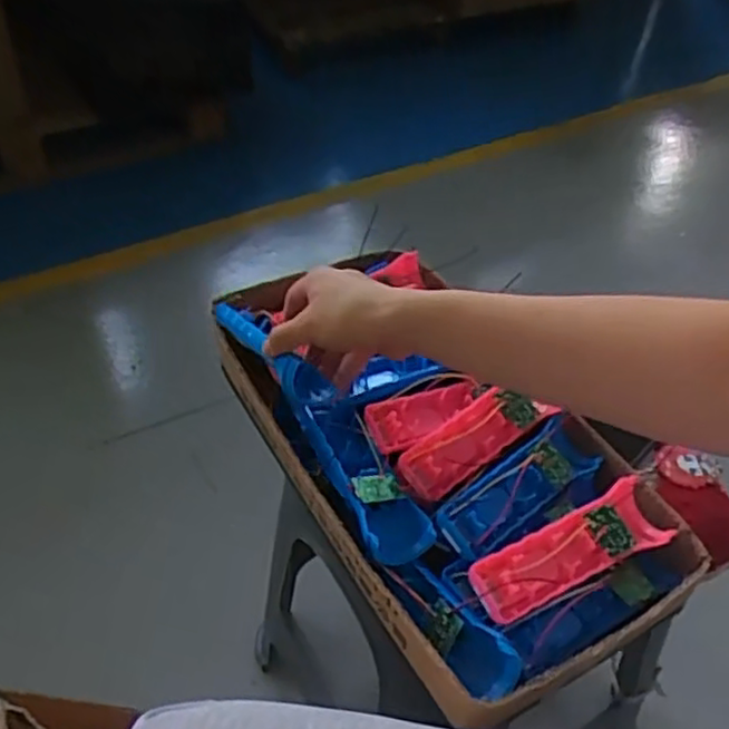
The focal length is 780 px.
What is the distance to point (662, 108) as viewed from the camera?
7.551 feet

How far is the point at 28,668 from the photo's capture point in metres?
1.31

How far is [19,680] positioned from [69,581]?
174 mm

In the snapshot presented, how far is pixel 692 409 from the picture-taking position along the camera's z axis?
41.8cm

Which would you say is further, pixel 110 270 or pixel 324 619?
pixel 110 270

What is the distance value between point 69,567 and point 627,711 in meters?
0.95

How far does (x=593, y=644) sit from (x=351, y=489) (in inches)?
7.56

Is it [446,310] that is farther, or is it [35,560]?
[35,560]

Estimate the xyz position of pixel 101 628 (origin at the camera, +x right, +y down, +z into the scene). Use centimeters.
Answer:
(-45.9, 46.1, 135.5)

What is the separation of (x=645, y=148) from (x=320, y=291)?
6.626 ft

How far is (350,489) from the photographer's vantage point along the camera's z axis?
56.5cm

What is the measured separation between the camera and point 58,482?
4.554ft

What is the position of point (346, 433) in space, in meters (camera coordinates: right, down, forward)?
(-0.015, 0.054, 0.612)

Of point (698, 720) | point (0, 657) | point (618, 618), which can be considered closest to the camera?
point (618, 618)

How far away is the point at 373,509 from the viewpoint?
0.57 m

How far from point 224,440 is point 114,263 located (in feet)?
2.44

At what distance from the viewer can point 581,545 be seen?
529mm

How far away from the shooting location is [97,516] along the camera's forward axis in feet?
4.54

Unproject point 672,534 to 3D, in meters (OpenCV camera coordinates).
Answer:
(0.219, 0.121, 0.550)

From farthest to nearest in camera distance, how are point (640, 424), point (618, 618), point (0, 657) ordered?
point (0, 657)
point (618, 618)
point (640, 424)

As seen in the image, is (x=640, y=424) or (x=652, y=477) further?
(x=652, y=477)

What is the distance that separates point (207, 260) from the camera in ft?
6.33

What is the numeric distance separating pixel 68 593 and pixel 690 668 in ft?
3.31
